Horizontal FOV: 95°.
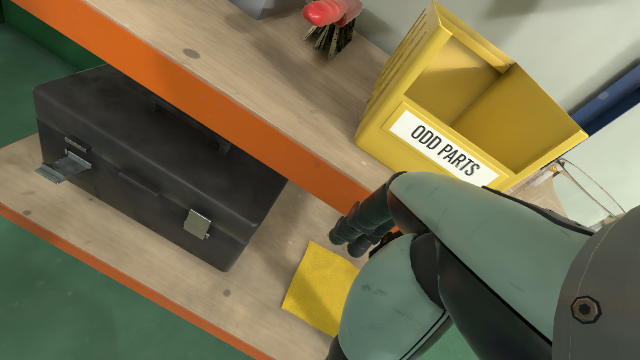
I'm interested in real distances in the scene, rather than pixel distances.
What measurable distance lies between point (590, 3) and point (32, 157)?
1017mm

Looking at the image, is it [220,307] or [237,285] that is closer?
[220,307]

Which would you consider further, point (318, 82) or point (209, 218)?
point (209, 218)

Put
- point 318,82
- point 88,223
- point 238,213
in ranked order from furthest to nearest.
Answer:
point 88,223 > point 238,213 > point 318,82

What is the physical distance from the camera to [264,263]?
2.113 feet

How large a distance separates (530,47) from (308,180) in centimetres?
54.3

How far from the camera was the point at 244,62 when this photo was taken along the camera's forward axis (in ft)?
0.97

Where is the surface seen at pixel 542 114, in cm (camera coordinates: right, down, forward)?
(22.2, -6.5, 29.5)

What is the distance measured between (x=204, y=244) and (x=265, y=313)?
18.0cm

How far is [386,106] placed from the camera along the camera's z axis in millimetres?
262

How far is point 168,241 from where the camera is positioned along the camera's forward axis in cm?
57.3

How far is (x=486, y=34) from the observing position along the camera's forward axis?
21.78 inches

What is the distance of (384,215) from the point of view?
152mm

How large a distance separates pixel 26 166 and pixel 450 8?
2.710 feet

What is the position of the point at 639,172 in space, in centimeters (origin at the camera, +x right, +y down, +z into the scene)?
(66.6, -1.6, 61.5)

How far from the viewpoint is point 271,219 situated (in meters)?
0.73

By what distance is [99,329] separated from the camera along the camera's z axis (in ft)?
1.70

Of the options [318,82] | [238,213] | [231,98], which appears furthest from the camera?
[238,213]

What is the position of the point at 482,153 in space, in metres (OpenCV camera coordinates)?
(0.144, -0.024, 0.262)

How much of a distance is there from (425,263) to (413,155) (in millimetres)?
215

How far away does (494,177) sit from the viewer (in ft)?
0.89

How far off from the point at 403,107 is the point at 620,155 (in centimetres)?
64.8
